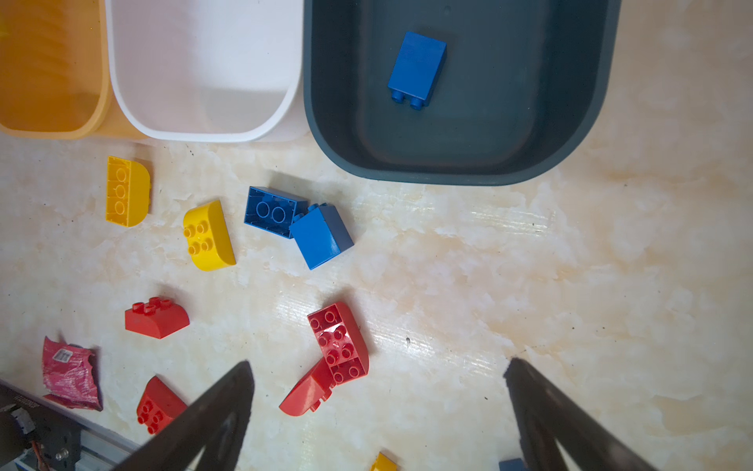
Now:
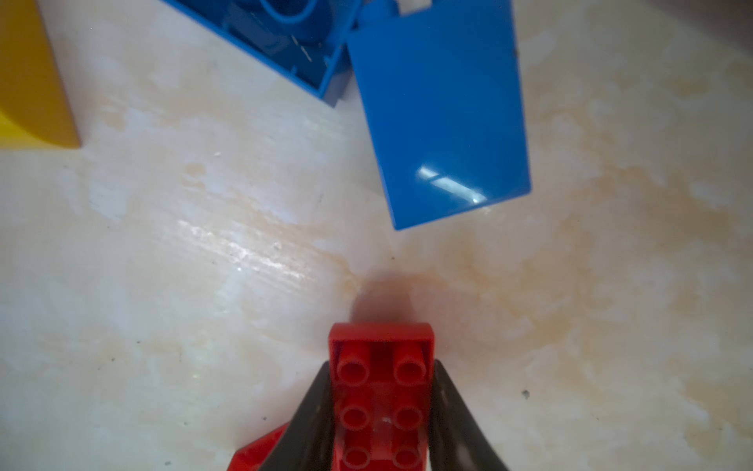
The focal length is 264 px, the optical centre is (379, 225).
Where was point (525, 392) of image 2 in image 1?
[407, 339]
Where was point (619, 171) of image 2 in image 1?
[404, 231]
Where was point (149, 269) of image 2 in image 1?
[255, 302]
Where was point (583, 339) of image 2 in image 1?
[423, 306]
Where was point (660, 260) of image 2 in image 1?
[439, 262]
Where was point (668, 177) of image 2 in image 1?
[424, 229]
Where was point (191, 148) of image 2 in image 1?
[264, 257]
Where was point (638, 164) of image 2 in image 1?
[410, 227]
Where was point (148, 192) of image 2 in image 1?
[254, 274]
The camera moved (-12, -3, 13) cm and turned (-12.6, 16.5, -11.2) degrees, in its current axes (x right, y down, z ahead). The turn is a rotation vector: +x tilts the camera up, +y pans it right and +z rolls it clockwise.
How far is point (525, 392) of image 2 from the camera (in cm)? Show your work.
Match in image 1: (407, 339)
Lens distortion: small, but non-square pixels can throw off triangulation
Depth by eye ≈ 11.3 cm
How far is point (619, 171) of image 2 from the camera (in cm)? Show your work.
Match in image 1: (404, 231)
Lens distortion: small
Corrected for the turn = (404, 231) rotated by (12.6, -16.5, 11.2) degrees = (331, 169)
Shift in x = 331 - 619 = -288 px
Pixels from centre = 331 - 379 = -48 px
Depth = (focal length * move right - pixels from centre * move ahead) / shift = (264 * (-12) - (-48) * 13) / (-288) = (-3168 - (-624)) / (-288) = -2544 / (-288) = 8.8 cm
